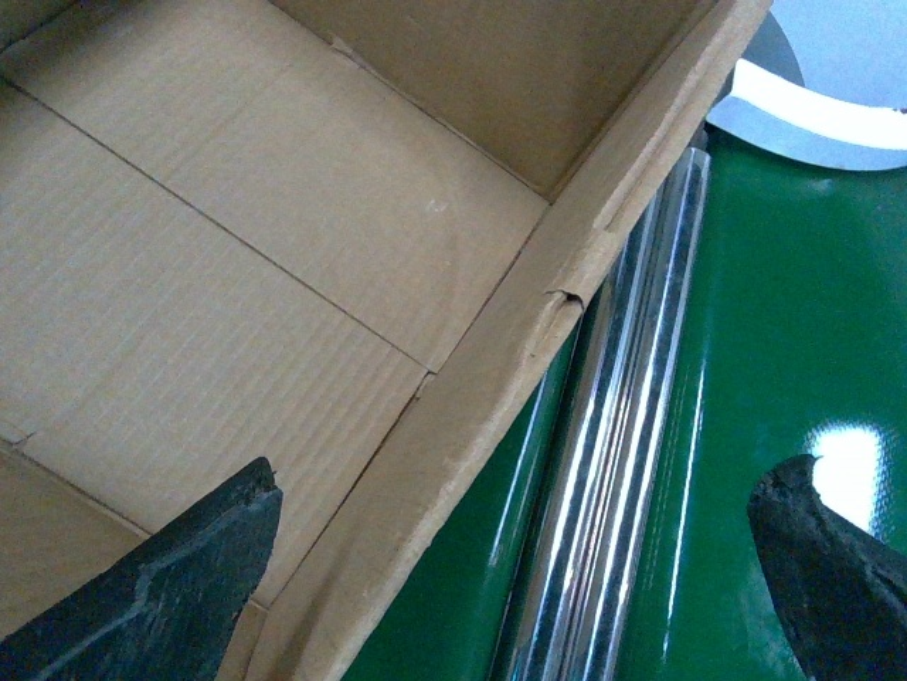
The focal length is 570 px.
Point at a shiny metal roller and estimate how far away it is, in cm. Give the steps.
Pixel: (624, 427)
Endpoints: (570, 402), (663, 424)
Size in the image = √((663 - 570)² + (424 - 402)²) = 96 px
Actual size ≈ 6.5 cm
Depth = focal length × actual size / size in the image = 570 × 6.5 / 96 = 38.6 cm
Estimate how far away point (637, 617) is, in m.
0.342
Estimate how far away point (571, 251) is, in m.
0.161
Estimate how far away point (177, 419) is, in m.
0.286
